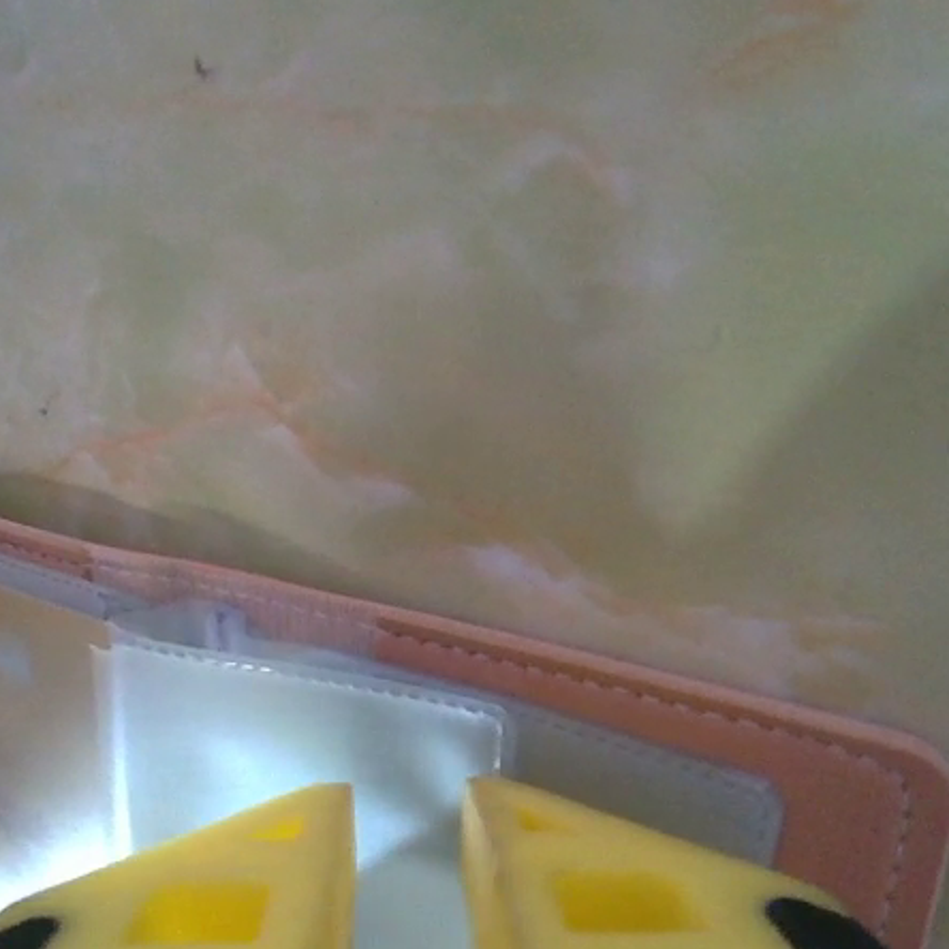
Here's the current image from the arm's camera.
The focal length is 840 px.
Question: Where does the card holder at column 843, row 802 sit laterally compared with the fingertips? I need it in mm.
Answer: 41 to the right

Question: In the camera's picture, would you move the gripper up or down to point at the card holder at column 843, row 802?
Answer: up

